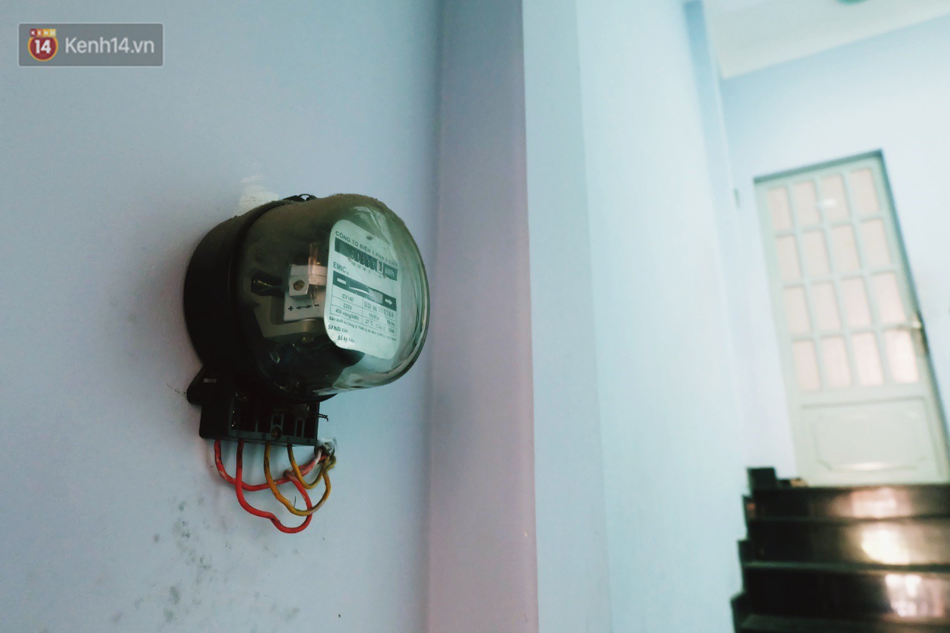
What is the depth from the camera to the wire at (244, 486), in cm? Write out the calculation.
Edge pixels: (235, 468), (310, 523)
Physical size across the view ≈ 6.9 cm
Apparent size = √((310 - 235)² + (523 - 468)²) = 93 px
Focal length ≈ 630 px
Depth = focal length · physical size / apparent size = 630 · 6.9 / 93 = 46.7 cm
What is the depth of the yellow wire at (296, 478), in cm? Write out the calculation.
Edge pixels: (291, 445), (291, 513)
Physical size across the view ≈ 5.3 cm
Apparent size = 513 - 445 = 68 px
Depth = focal length · physical size / apparent size = 630 · 5.3 / 68 = 49.1 cm
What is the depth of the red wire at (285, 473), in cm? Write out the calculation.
Edge pixels: (217, 469), (319, 476)
Physical size across the view ≈ 7.7 cm
Apparent size = √((319 - 217)² + (476 - 469)²) = 102 px
Depth = focal length · physical size / apparent size = 630 · 7.7 / 102 = 47.6 cm
